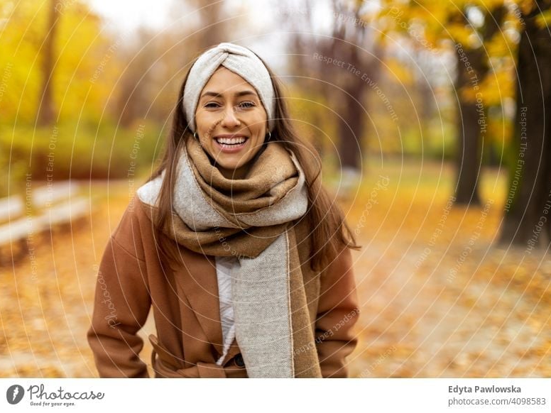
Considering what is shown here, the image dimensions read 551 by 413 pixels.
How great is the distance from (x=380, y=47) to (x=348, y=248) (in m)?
7.35

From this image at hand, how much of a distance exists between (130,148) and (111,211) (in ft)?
5.86

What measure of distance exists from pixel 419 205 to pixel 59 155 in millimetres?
6565

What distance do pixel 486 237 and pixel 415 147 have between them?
11.4 metres

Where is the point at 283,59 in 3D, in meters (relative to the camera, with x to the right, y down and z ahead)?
(0.11, -1.96, 7.63)

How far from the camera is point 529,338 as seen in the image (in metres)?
3.72

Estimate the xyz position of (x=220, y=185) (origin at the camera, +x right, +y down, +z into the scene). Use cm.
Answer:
(-18, -7, 184)

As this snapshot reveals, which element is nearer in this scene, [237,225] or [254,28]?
[237,225]

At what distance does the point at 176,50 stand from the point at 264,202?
32.7 feet

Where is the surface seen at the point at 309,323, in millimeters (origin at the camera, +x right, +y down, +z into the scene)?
(116, 400, 1971)

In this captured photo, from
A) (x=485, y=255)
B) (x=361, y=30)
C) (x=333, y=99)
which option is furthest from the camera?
(x=333, y=99)

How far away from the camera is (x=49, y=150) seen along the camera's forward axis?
7574 millimetres

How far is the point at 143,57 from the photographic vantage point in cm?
1228

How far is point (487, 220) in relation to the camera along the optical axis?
27.8 feet

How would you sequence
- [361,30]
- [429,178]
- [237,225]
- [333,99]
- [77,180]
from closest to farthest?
[237,225], [361,30], [77,180], [333,99], [429,178]

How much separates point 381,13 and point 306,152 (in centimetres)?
246

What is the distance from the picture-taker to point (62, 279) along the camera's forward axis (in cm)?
557

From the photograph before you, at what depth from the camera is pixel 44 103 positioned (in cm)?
778

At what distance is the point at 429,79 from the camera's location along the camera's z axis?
415 inches

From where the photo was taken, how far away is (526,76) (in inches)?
197

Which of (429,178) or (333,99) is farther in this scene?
(429,178)

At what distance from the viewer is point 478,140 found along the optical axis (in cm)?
1001
